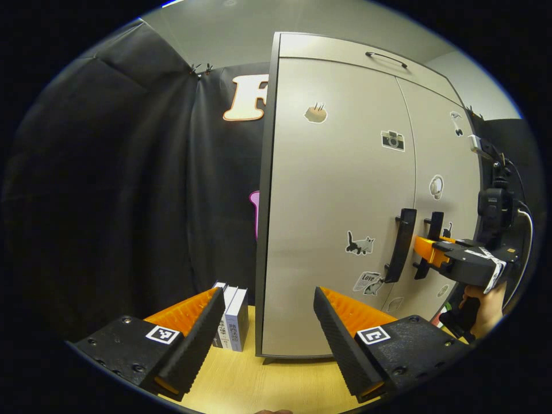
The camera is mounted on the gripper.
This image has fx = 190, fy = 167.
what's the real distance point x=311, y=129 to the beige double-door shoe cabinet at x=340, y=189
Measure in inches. It comes to 4.6 inches.
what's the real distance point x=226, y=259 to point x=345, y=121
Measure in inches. It comes to 28.5 inches.
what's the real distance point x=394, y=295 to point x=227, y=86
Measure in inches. It comes to 41.5 inches.
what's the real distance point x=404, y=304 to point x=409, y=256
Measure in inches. It comes to 5.8 inches.
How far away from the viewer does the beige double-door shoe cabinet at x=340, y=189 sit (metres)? Around 0.271 metres.
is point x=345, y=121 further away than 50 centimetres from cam no
